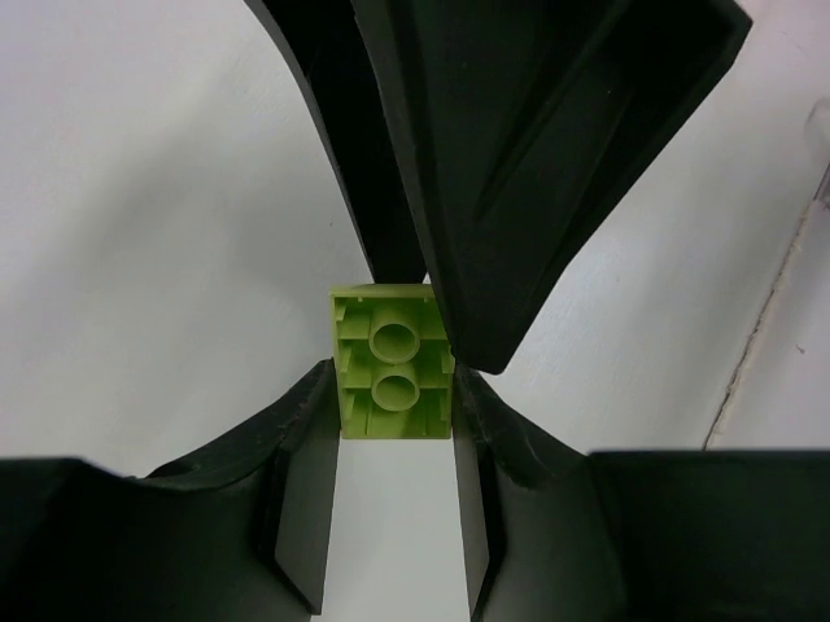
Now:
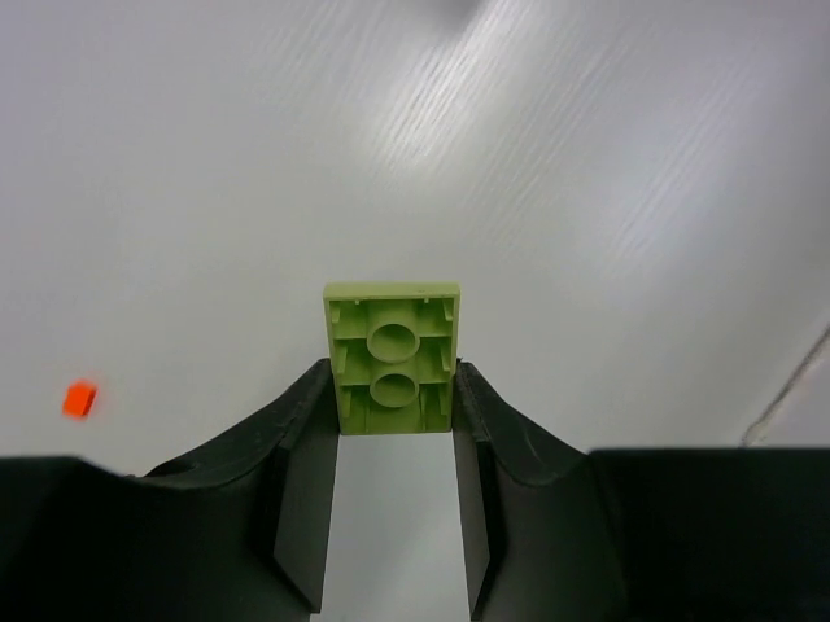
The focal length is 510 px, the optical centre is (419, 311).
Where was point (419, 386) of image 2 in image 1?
moved
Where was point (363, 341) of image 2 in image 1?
moved
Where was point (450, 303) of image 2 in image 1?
moved
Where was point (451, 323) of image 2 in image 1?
moved
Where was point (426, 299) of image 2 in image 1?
moved
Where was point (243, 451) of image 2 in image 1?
on the gripper
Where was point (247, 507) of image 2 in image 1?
on the gripper
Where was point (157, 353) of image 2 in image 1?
out of view
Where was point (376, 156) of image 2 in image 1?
hidden
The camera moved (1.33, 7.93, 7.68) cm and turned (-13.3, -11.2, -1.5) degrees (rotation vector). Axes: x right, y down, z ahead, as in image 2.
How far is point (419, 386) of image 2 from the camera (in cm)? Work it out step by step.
Match in image 1: it moved, so can't triangulate
Estimated depth ≈ 13.2 cm
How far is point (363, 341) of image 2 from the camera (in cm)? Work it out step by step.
Match in image 1: it moved, so can't triangulate
Estimated depth ≈ 12.8 cm
